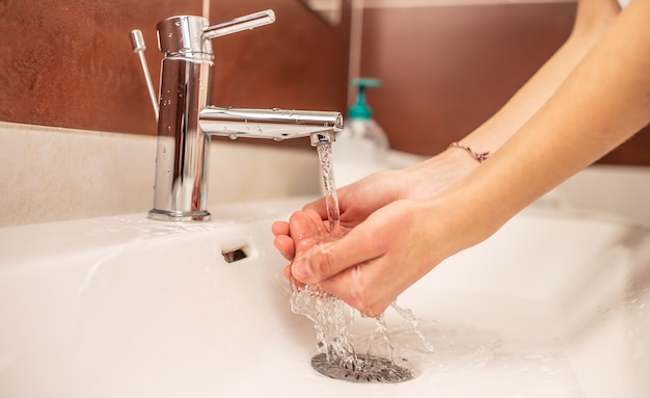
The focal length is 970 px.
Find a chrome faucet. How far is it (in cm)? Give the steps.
Location: (206, 117)
Endpoints: (197, 219), (214, 26)
Apparent size = sqrt((214 - 197)^2 + (219 - 26)^2) = 194 px
Physical size: about 12.9 cm
Depth = focal length * physical size / apparent size = 970 * 12.9 / 194 = 64.5 cm
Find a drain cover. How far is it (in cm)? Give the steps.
Location: (362, 370)
Endpoints: (312, 365), (412, 374)
Apparent size = sqrt((412 - 312)^2 + (374 - 365)^2) = 100 px
Physical size: about 6.4 cm
Depth = focal length * physical size / apparent size = 970 * 6.4 / 100 = 62.1 cm
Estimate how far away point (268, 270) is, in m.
0.669
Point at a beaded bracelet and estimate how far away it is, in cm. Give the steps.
Location: (471, 153)
Endpoints: (451, 143), (488, 157)
Apparent size = sqrt((488 - 451)^2 + (157 - 143)^2) = 40 px
Physical size: about 3.0 cm
Depth = focal length * physical size / apparent size = 970 * 3.0 / 40 = 72.8 cm
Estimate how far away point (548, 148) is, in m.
0.549
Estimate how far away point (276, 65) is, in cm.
96.9
